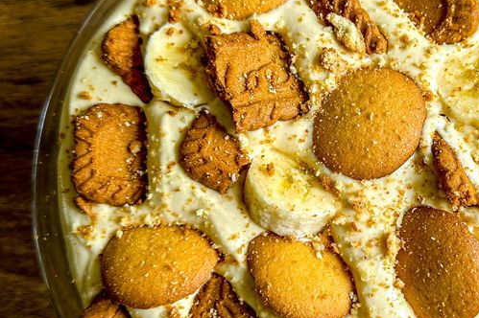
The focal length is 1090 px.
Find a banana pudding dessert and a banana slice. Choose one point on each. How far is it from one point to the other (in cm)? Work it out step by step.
Banana pudding dessert: at (347, 183), depth ≈ 38.6 cm
Banana slice: at (287, 196), depth ≈ 38.0 cm
Gap across the image ≈ 2.2 cm
Depth gap = 38.6 − 38.0 = 0.6 cm
Total distance = √(gap across the image² + depth gap²) = √(2.2² + 0.6²) = 2.3 cm
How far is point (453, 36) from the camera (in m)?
0.396
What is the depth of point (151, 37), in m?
0.388
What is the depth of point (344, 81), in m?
0.389
